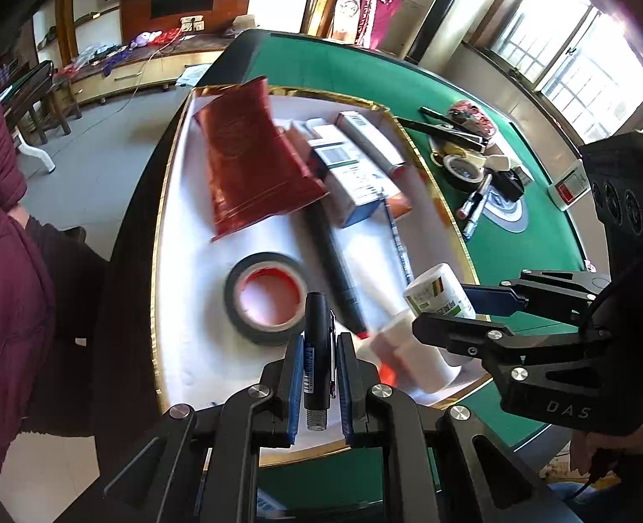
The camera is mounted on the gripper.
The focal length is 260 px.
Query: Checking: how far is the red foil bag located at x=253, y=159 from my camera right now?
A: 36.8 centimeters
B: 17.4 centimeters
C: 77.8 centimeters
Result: B
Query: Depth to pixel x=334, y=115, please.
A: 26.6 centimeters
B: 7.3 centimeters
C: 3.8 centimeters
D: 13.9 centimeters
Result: A
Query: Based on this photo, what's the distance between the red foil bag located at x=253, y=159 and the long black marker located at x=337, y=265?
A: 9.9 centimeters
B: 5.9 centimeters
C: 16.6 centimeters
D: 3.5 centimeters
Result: A
